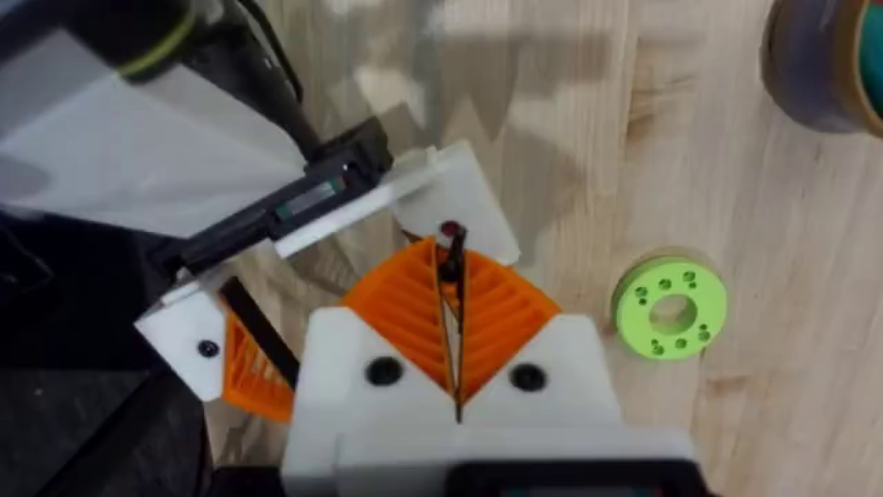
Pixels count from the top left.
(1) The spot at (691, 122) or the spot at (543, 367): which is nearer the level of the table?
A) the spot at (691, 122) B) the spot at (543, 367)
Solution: A
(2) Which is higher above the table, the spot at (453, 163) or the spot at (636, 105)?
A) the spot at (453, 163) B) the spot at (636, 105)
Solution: A
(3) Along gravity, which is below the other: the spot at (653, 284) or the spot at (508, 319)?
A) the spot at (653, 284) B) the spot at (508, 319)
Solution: A
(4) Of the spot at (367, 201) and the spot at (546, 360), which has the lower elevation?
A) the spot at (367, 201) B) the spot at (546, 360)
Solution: A
